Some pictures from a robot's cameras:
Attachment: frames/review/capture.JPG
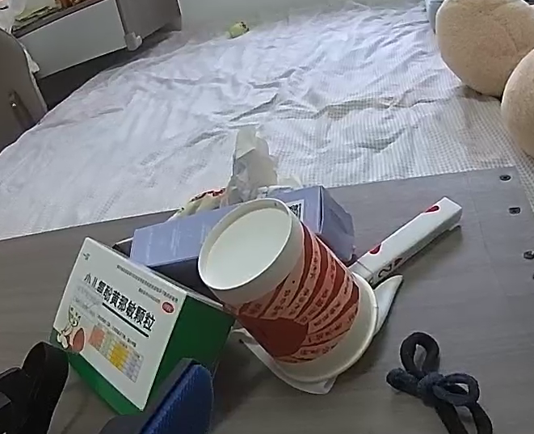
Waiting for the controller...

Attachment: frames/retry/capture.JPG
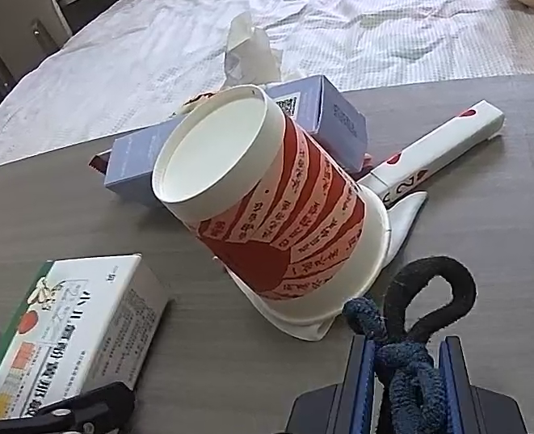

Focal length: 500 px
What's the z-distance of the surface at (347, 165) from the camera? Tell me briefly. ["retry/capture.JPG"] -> Along the camera's viewing axis, the surface at (347, 165) is 9 in out.
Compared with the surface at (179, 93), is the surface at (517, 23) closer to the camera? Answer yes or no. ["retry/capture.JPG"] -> yes
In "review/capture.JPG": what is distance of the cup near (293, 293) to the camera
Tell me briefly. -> The cup near (293, 293) has a depth from the camera of 9 in.
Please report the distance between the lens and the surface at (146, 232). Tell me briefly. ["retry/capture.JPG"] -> From where the picture was taken, the surface at (146, 232) is about 12 in away.
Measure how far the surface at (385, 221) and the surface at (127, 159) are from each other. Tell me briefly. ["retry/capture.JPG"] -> Taking depth into account, the surface at (385, 221) and the surface at (127, 159) are 6 in apart.
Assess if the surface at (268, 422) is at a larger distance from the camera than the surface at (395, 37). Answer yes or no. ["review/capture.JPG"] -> no
